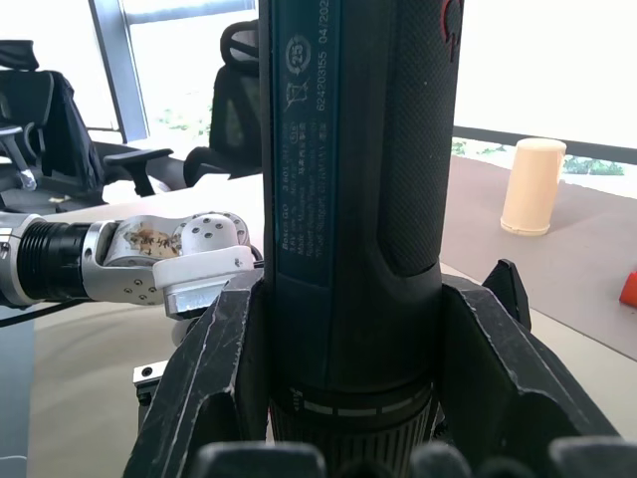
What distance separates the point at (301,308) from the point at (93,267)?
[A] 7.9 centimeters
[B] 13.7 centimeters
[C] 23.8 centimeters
[C] 23.8 centimeters
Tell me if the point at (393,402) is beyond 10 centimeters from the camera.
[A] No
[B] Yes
[A] No
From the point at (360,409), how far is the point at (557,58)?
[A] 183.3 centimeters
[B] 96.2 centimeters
[B] 96.2 centimeters
